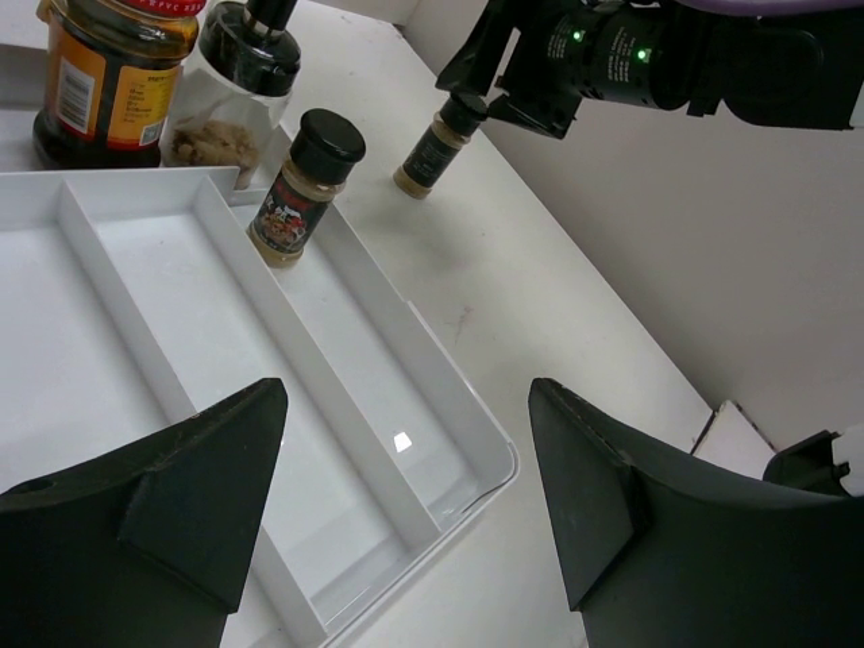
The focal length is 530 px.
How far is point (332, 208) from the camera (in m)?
0.380
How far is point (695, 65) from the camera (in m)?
0.290
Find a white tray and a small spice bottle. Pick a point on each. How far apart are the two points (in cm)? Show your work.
White tray: at (88, 286), depth ≈ 28.0 cm
Small spice bottle: at (328, 147), depth ≈ 29.1 cm
Gap across the image ≈ 14.9 cm
Depth gap = 29.1 - 28.0 = 1.1 cm
Straight-line distance = sqrt(gap across the image^2 + depth gap^2) = sqrt(14.9^2 + 1.1^2) = 14.9 cm
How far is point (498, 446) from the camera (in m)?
0.339
